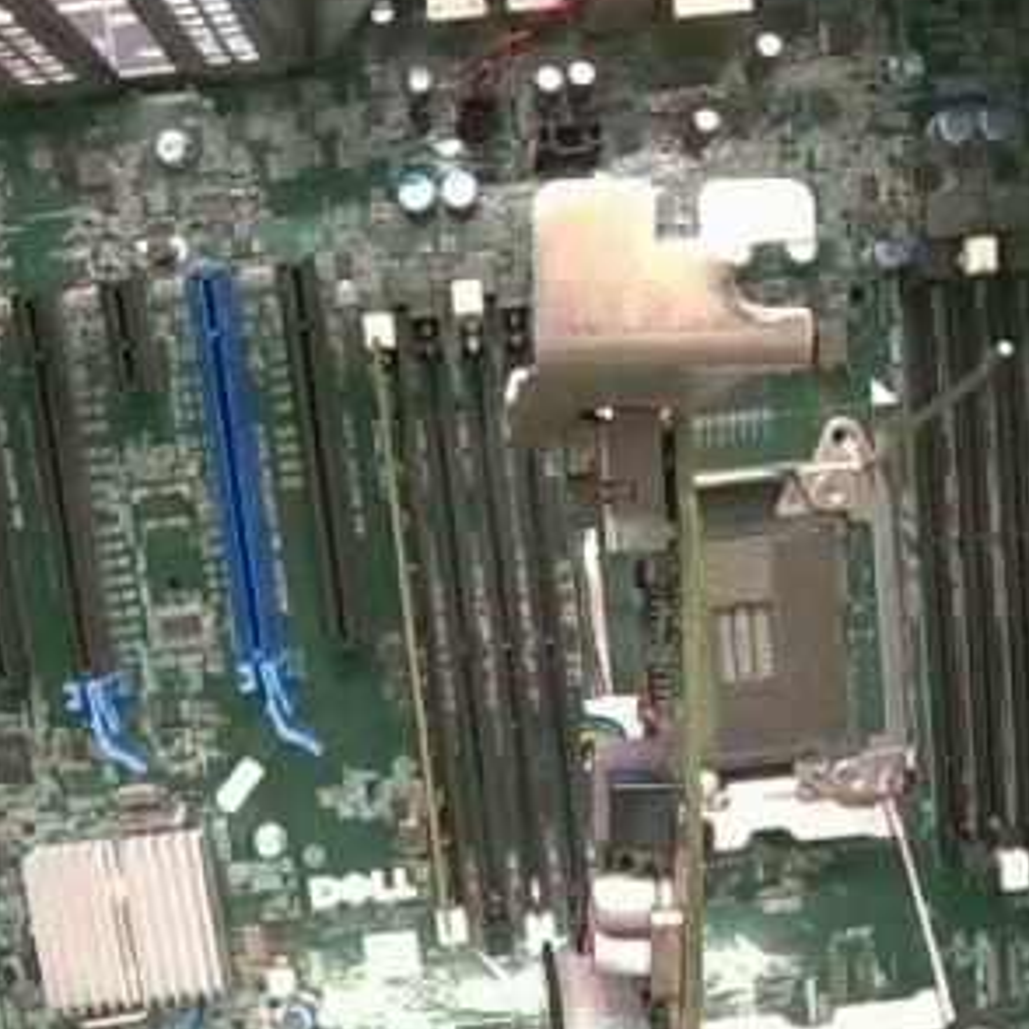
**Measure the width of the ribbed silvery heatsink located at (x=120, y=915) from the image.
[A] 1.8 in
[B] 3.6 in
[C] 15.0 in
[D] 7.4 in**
A

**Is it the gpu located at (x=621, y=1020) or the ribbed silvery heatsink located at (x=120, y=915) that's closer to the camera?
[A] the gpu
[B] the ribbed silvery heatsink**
A

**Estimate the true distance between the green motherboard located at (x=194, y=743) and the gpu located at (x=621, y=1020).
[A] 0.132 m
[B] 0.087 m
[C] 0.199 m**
C

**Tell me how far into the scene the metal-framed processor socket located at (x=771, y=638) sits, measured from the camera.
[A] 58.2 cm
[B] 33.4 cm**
B

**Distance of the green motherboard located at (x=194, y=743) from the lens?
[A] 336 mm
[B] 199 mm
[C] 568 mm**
A

